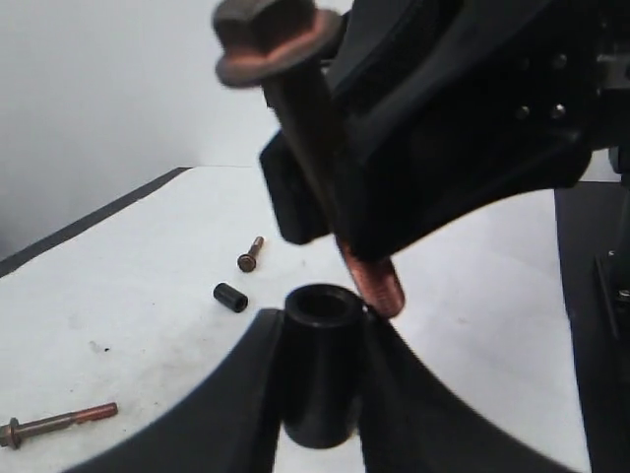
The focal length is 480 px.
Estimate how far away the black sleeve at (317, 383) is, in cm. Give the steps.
Real size ≈ 3.7 cm
Edge pixels: (312, 448), (325, 283)
Apparent size = √((325 - 312)² + (448 - 283)²) = 166 px
Depth = focal length · real size / apparent size = 480 · 3.7 / 166 = 10.7 cm
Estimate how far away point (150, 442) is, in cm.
6.5
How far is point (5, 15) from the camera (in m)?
0.865
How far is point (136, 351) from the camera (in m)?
0.414
